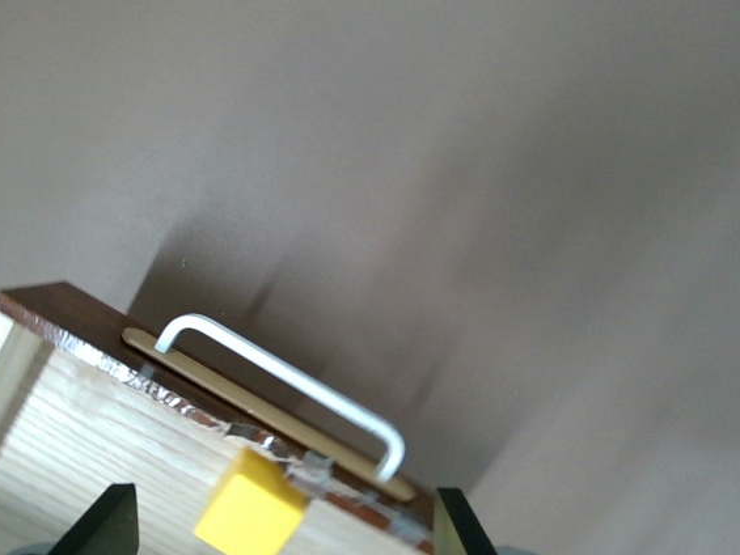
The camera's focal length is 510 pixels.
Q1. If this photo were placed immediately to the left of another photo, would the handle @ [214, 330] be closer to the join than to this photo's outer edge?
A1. No

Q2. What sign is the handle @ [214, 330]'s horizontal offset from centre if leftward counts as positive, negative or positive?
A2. Positive

